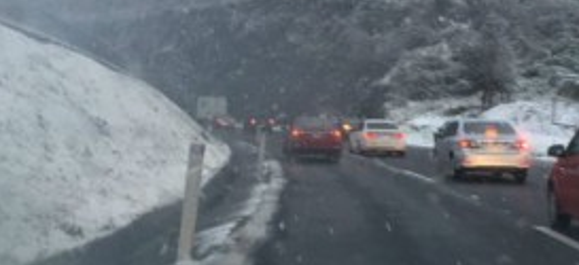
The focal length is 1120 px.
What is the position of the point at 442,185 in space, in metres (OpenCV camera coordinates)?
(3.08, 1.07, 22.72)

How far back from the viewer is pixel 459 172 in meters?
25.4

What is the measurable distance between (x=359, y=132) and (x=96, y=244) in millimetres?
30425

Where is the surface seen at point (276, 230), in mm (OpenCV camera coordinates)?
(-151, 1152, 13307)

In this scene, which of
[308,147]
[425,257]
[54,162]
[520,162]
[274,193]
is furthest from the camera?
[308,147]

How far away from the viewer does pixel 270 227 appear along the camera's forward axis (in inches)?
532

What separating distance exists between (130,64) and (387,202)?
77.0 feet

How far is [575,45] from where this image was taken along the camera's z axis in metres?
75.9

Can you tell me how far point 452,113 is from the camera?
73.1 metres

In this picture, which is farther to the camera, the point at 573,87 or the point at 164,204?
the point at 573,87

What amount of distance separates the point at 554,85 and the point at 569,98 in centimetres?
242

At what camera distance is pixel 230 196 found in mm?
18248

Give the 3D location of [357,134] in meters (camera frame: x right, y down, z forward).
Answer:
(2.50, 0.08, 41.44)

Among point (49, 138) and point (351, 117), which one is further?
point (351, 117)

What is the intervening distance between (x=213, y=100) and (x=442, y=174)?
31.2ft

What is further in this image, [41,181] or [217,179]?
[217,179]

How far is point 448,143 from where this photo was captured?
26.5m

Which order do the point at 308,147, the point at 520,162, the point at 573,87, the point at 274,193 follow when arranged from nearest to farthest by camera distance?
the point at 274,193
the point at 520,162
the point at 308,147
the point at 573,87

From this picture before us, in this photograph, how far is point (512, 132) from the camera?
25383mm

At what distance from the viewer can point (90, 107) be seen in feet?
64.8

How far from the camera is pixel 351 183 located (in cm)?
2295

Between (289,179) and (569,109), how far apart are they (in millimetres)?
47120

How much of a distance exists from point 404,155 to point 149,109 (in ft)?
52.8
